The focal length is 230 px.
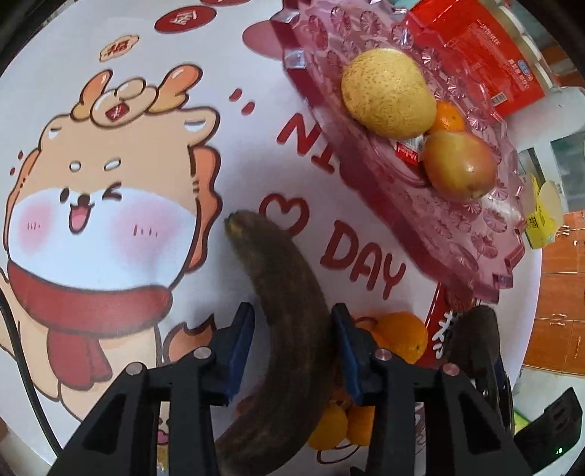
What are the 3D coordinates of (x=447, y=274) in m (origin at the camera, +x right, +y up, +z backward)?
(0.070, -0.015, -0.088)

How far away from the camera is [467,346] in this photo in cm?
14.1

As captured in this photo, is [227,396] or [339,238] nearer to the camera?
[227,396]

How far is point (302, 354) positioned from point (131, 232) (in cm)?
10.9

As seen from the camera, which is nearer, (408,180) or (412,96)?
(412,96)

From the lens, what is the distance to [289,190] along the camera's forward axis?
0.142 meters

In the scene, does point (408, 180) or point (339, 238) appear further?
point (408, 180)

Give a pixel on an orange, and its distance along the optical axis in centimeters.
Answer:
(448, 118), 16.0 centimeters

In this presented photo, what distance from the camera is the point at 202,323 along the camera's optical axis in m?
0.117

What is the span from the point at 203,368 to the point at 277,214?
0.312 feet

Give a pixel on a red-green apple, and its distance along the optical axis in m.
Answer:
(458, 163), 0.132 m

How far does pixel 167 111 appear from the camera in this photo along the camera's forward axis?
0.121 m

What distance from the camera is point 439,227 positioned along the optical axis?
0.489 feet

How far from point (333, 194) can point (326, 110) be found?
0.258 ft

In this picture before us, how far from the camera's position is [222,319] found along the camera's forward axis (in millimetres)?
121

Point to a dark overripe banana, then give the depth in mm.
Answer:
(286, 328), 93 mm

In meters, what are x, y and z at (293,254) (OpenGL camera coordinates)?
(0.000, -0.008, -0.112)

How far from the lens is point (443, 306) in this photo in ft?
0.594

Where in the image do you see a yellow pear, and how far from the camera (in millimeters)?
(387, 93), 110 millimeters

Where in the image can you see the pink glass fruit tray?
(435,220)

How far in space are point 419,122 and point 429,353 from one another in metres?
0.193

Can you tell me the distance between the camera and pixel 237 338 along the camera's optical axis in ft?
0.271
